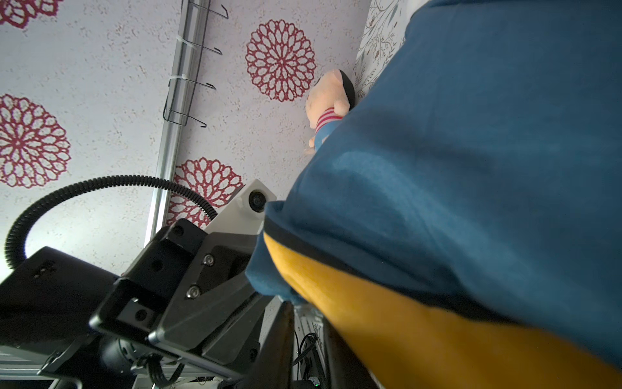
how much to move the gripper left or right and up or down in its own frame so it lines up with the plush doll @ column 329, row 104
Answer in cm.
4 cm right / 4 cm up

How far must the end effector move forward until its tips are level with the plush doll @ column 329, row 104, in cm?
37 cm

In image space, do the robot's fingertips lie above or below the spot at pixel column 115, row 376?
above

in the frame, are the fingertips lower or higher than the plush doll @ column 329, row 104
lower

